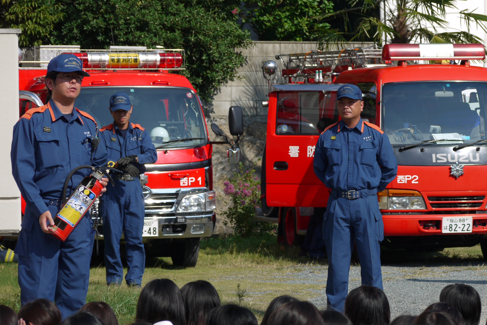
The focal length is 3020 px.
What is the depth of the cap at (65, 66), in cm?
1625.0
